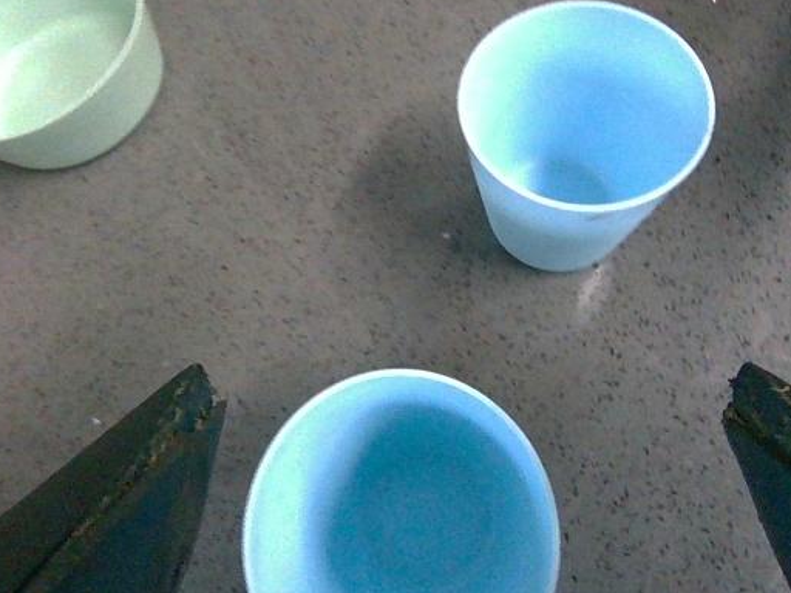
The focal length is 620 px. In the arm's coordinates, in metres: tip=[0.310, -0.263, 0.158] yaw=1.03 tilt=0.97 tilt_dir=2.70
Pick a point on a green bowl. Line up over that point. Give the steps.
Green bowl: at (28, 50)
Going straight down, the gripper lands at: (473, 462)
Gap right in the picture ≈ -0.229 m
Gap up in the picture ≈ 0.205 m
Picture right, in the arm's axes = (cos(yaw), sin(yaw)) = (cos(1.03), sin(1.03)) = (0.515, 0.857)
Picture up, in the arm's axes = (-sin(yaw), cos(yaw)) = (-0.857, 0.515)
Move = gap right × picture right + gap up × picture up = -0.229 × (0.515, 0.857) + 0.205 × (-0.857, 0.515) = (-0.294, -0.091) m
New position = tip + move = (0.310, -0.263) + (-0.294, -0.091) = (0.016, -0.354) m
Length of the move = √((-0.294)² + (-0.091)²) = 0.308 m
Already lined up (within 0.02 m)? 0.308 ≥ 0.02, so no
